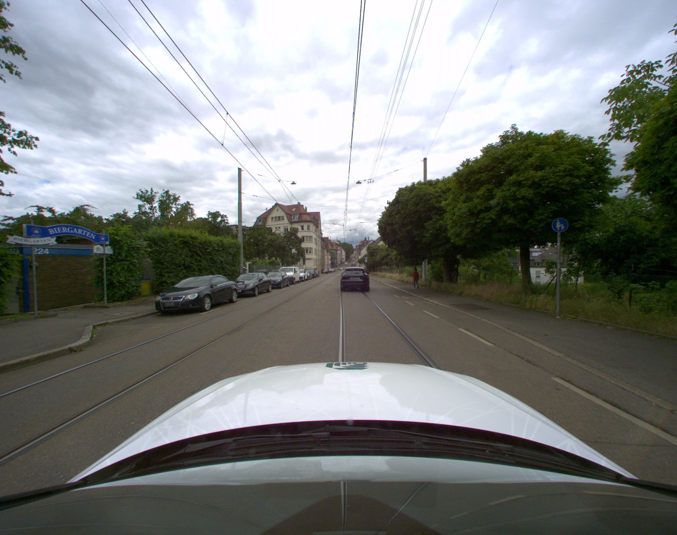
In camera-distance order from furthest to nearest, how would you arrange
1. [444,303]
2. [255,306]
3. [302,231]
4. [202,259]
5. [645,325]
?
[302,231], [202,259], [444,303], [255,306], [645,325]

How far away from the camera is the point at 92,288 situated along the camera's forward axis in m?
12.2

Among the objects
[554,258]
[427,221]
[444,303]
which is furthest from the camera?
[554,258]

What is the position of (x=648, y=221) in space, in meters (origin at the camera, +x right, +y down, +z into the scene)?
(6.41, -0.93, 5.32)

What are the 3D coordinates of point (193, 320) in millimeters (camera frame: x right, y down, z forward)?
(-4706, 1687, 7967)

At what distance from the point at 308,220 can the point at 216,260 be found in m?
54.7

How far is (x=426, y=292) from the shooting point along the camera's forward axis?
53.7ft

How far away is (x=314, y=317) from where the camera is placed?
8.12 meters

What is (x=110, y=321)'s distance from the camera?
7.92 m

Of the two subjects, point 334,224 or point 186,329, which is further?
point 334,224

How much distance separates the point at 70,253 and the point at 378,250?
41.6 metres

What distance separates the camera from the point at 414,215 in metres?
14.1

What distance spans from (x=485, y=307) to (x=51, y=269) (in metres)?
17.8

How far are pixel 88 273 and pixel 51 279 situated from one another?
1.41 metres

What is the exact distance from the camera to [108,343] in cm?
556

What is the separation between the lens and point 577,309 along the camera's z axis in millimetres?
7608

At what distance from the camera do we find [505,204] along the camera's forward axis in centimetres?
777

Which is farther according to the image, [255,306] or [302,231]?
[302,231]

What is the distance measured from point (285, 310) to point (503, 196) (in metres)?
8.10

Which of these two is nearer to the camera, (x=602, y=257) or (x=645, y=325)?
(x=645, y=325)

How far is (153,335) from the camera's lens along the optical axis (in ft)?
20.0

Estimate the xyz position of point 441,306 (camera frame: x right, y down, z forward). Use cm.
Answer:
(412, 165, 1061)

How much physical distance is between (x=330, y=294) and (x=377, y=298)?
3.70 metres
